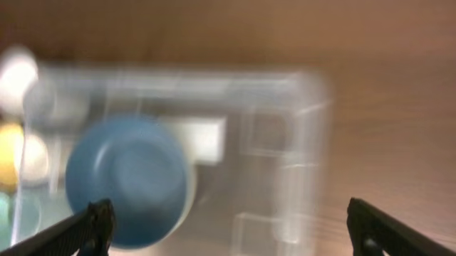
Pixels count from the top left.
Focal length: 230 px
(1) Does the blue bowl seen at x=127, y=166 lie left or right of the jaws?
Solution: left
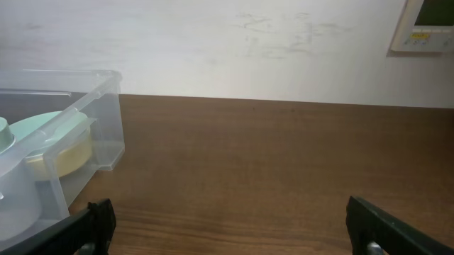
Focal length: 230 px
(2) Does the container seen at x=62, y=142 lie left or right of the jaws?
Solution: left
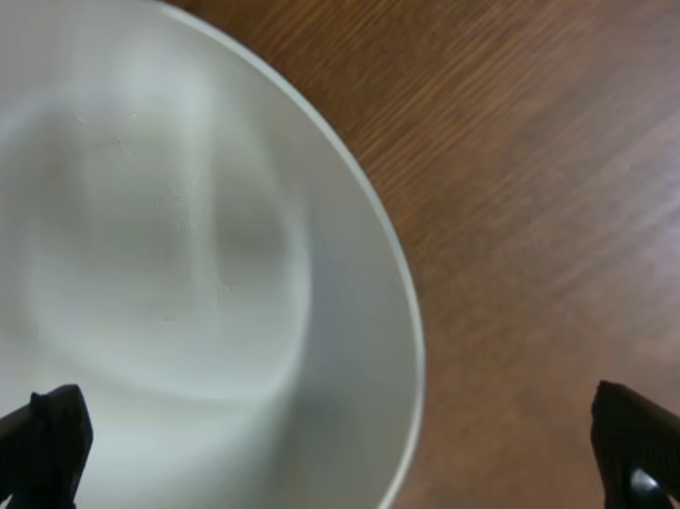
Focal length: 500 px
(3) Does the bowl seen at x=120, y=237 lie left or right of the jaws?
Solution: left
